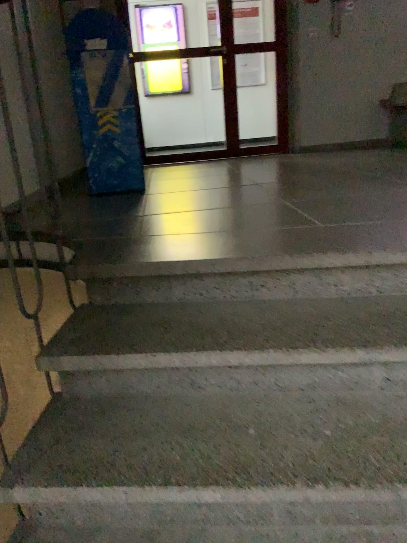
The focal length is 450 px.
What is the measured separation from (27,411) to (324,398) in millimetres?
837

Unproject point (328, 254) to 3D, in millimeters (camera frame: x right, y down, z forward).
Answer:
(404, -35, 1447)

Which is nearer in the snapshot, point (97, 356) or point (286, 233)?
point (97, 356)

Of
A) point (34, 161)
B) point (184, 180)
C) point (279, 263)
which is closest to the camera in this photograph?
point (279, 263)

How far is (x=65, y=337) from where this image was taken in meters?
1.38

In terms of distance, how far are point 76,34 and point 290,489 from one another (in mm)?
2700

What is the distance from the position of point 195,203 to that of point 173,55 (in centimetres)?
276

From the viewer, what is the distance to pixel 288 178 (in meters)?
3.02

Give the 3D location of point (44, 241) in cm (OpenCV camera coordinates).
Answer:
(-72, -11, 205)

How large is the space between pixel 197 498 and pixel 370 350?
0.58 meters

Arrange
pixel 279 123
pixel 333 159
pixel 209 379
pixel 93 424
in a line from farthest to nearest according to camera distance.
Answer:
pixel 279 123 > pixel 333 159 > pixel 209 379 > pixel 93 424

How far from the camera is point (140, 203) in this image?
8.36 feet

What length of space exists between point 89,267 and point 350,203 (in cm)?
125

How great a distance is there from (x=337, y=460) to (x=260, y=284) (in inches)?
24.6

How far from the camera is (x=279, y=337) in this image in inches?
50.4

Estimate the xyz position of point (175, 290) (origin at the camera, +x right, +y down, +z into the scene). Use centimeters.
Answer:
(-9, 9, 158)

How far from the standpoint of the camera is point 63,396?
4.47 ft

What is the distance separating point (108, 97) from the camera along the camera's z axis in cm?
279

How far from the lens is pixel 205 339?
1.31 m

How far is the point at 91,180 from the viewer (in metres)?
2.90

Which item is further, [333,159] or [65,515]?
[333,159]

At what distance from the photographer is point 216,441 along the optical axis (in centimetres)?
112
